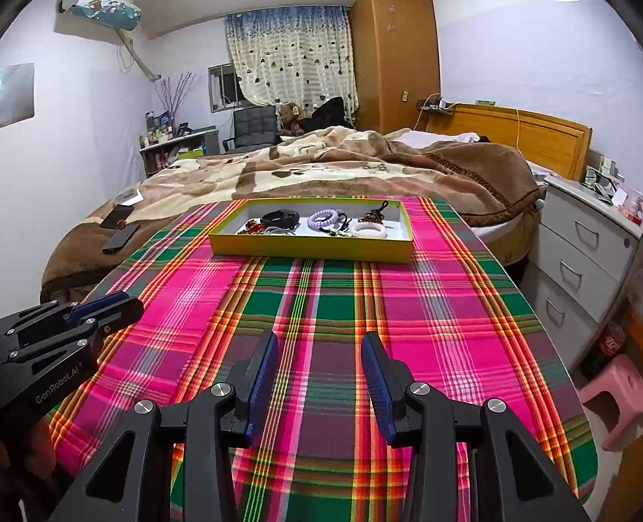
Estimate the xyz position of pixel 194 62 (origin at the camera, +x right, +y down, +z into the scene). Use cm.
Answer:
(-134.2, -215.5, 198.8)

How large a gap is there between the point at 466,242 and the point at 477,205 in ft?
1.44

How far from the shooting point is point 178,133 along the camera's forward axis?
7.180 ft

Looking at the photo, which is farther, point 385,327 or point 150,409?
point 385,327

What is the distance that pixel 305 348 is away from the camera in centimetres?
21.7

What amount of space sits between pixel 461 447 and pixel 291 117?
8.962 ft

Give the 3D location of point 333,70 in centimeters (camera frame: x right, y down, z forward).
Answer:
(13.3, -200.5, 223.5)

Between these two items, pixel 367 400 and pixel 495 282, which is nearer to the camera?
pixel 367 400

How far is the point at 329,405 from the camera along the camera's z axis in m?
0.17

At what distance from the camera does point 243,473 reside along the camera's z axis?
0.396 feet

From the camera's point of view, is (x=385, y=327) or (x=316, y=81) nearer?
(x=385, y=327)

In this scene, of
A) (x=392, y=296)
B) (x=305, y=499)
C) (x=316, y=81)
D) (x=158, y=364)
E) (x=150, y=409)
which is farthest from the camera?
(x=316, y=81)

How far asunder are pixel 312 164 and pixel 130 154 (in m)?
1.92

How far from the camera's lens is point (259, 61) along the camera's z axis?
2097mm

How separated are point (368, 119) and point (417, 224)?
216.2cm

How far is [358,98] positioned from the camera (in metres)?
2.30

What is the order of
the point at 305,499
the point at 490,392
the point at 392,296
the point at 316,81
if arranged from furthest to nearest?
the point at 316,81
the point at 392,296
the point at 490,392
the point at 305,499

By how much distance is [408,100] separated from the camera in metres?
1.78

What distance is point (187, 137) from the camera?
81.70 inches

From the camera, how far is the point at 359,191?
2.594 ft

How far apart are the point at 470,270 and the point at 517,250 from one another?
25.58 inches

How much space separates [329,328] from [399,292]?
9.1 centimetres

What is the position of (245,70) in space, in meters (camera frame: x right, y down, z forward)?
(-0.768, -1.985, 2.119)
